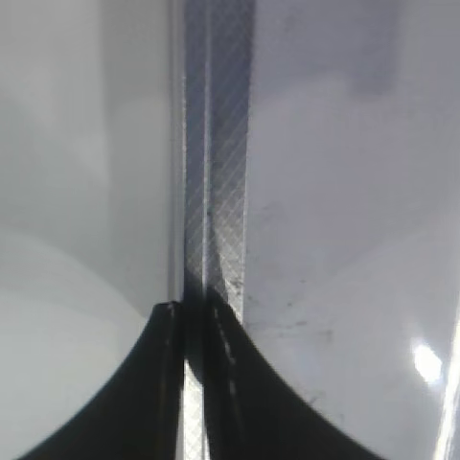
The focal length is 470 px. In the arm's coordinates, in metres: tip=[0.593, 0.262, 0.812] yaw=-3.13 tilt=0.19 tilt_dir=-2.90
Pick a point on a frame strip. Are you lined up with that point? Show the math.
Frame strip: pixel (194, 327)
Spot straight below the gripper: (175, 297)
Gap right in the picture ≈ 0.002 m
Gap up in the picture ≈ 0.002 m
Picture right, in the arm's axes = (cos(yaw), sin(yaw)) = (cos(-3.13), sin(-3.13)) = (-1.000, -0.012)
Picture up, in the arm's axes = (-sin(yaw), cos(yaw)) = (0.012, -1.000)
Move = gap right × picture right + gap up × picture up = 0.002 × (-1.000, -0.012) + 0.002 × (0.012, -1.000) = (-0.002, -0.002) m
Goal = tip + move = (0.593, 0.262) + (-0.002, -0.002) = (0.591, 0.260) m
Length of the move = √((-0.002)² + (-0.002)²) = 0.003 m
Lined up (within 0.02 m)? 0.003 < 0.02, so yes
